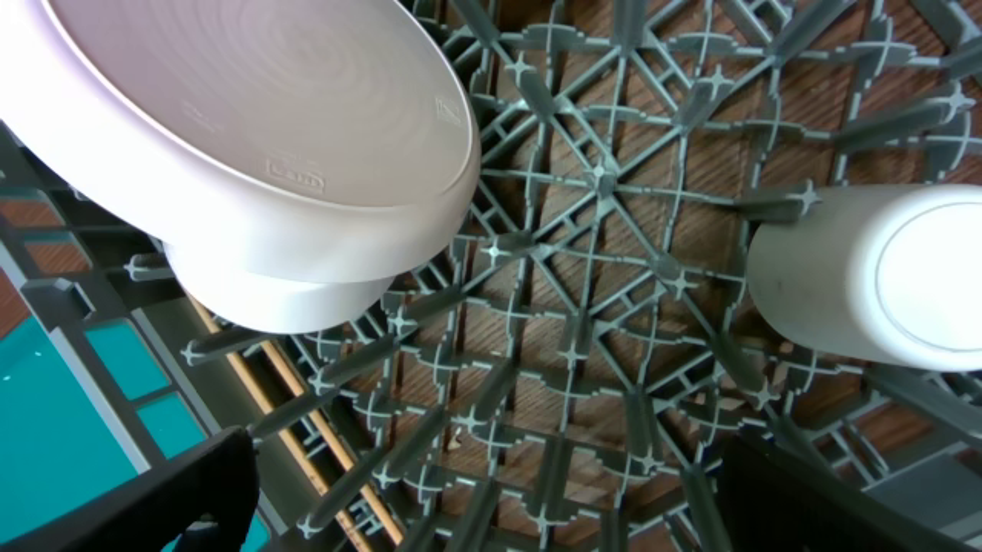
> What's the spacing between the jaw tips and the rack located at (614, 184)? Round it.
approximately 0.20 metres
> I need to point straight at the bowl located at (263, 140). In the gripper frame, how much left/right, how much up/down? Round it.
left 0.07 metres, up 0.05 metres
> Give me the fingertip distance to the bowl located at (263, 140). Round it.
approximately 0.12 metres
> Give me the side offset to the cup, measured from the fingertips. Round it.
right 0.12 metres
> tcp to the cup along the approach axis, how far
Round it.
approximately 0.07 metres
